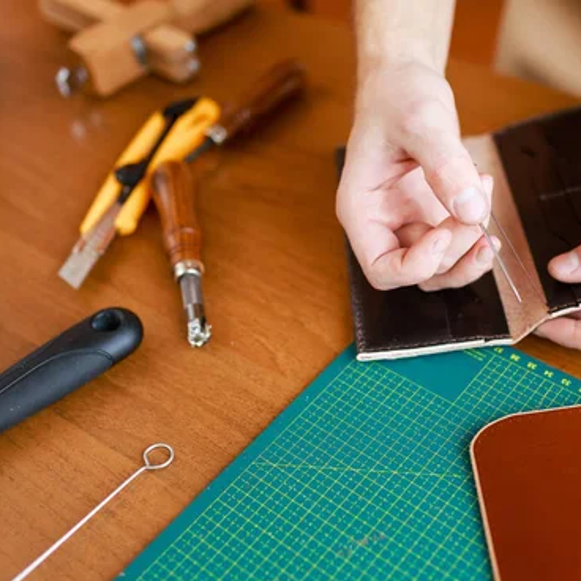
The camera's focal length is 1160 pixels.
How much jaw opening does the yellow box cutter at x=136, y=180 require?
0.026 meters
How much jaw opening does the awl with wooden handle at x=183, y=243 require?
0.023 meters
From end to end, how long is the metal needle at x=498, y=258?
0.054 meters
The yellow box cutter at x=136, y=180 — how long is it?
0.147 meters
